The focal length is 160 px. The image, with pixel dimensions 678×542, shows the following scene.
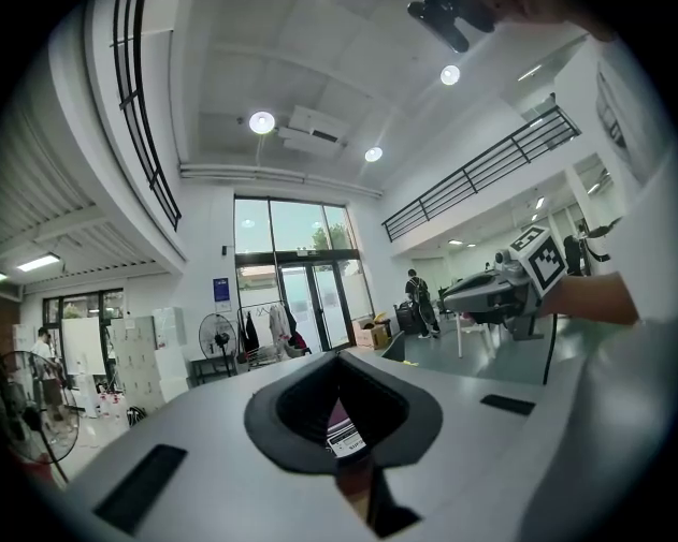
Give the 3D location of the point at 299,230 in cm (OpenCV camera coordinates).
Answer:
(-110.5, -114.2, 437.6)

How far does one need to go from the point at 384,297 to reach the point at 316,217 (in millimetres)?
3206

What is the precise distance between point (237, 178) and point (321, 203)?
2605 mm

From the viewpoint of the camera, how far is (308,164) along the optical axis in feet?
14.767

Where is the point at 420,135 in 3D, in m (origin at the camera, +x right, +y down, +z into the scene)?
(2.442, -4.051, 3.738)

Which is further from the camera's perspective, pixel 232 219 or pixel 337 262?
pixel 337 262

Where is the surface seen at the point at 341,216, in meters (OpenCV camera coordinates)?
(0.074, -1.878, 5.390)

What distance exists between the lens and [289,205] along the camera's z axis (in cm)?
446.9

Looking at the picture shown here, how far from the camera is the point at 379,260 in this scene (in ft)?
16.810

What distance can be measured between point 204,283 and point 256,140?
384.7 cm

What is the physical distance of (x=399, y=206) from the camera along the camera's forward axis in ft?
16.717

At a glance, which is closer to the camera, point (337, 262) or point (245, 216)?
point (245, 216)

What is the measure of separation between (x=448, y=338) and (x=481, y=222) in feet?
10.799

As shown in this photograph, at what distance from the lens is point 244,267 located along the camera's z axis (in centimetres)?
330.5

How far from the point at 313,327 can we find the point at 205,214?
3.669m

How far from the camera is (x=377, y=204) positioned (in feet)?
19.452

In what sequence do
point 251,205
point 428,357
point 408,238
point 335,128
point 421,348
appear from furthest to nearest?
point 408,238, point 251,205, point 335,128, point 421,348, point 428,357

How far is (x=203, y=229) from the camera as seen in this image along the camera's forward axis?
2842 mm

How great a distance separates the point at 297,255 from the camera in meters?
4.011

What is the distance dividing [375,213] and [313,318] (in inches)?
168.70

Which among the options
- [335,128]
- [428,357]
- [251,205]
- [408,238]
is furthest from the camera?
[408,238]

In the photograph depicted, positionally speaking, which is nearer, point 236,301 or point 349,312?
point 236,301

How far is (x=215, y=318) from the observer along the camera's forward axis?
7.901 feet
